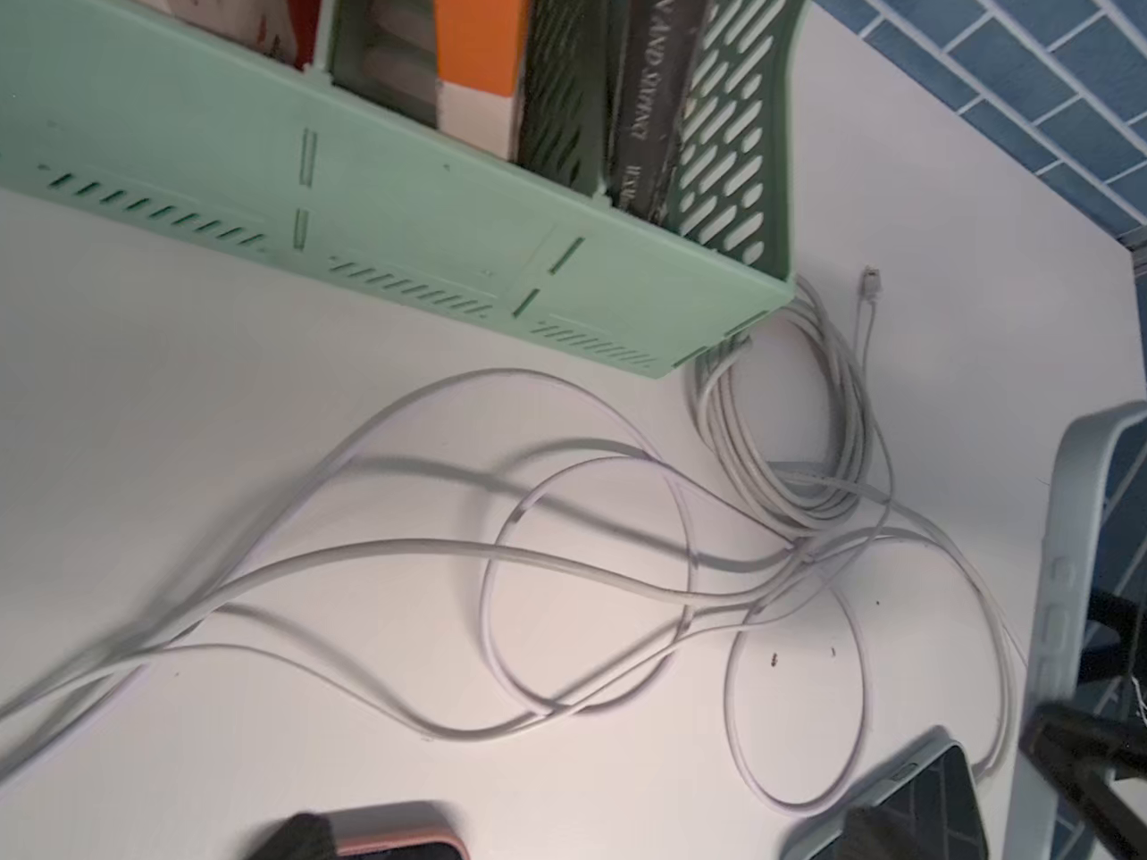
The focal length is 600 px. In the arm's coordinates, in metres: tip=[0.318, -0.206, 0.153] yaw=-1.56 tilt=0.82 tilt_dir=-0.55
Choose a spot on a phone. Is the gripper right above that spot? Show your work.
Phone: at (925, 789)
Going straight down, the gripper lands at: (394, 699)
Offset right in the picture ≈ 0.282 m
Offset up in the picture ≈ -0.063 m
Picture right, in the arm's axes = (cos(yaw), sin(yaw)) = (cos(-1.56), sin(-1.56)) = (0.011, -1.000)
Picture up, in the arm's axes = (-sin(yaw), cos(yaw)) = (1.000, 0.011)
Move = offset right × picture right + offset up × picture up = 0.282 × (0.011, -1.000) + (-0.063) × (1.000, 0.011) = (-0.060, -0.283) m
Goal = tip + move = (0.318, -0.206) + (-0.060, -0.283) = (0.258, -0.489) m
Length of the move = √((-0.060)² + (-0.283)²) = 0.289 m
Lined up (within 0.02 m)? 0.289 ≥ 0.02, so no
